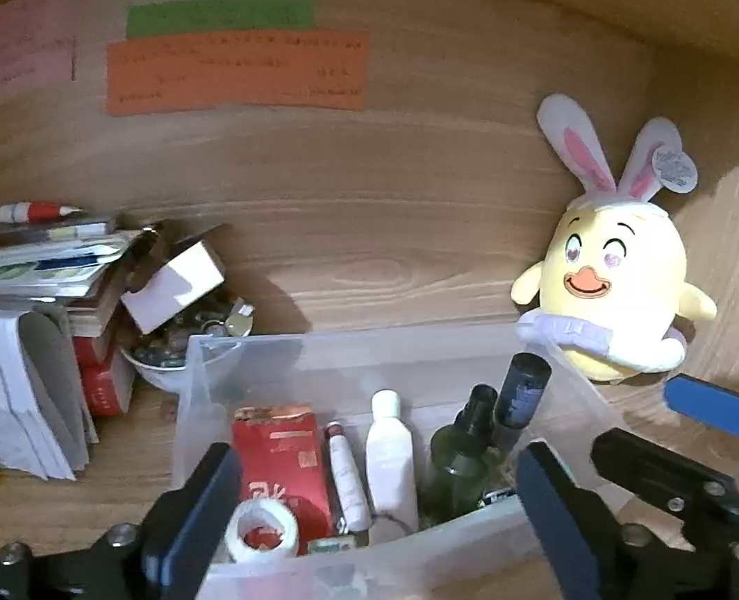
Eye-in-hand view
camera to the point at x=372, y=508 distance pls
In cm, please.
23.7 cm
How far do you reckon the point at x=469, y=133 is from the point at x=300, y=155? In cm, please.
15.3 cm
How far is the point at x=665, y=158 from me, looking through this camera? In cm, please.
33.5 cm
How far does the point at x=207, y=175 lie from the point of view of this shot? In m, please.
0.318 m
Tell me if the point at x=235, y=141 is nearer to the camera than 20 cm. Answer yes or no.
no
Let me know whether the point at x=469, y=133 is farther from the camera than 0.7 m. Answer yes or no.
no
